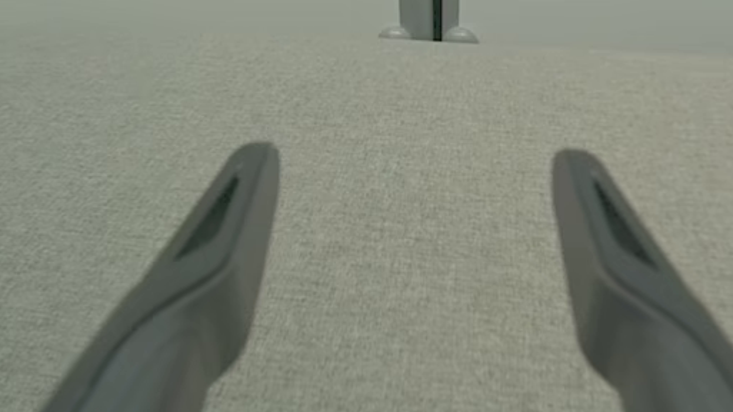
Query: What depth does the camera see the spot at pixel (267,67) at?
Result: 15.8 inches
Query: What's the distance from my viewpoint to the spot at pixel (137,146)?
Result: 13.2 inches
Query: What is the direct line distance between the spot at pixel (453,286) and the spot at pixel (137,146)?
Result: 6.8 inches
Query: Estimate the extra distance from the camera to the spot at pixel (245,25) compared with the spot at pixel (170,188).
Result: 18.6 inches
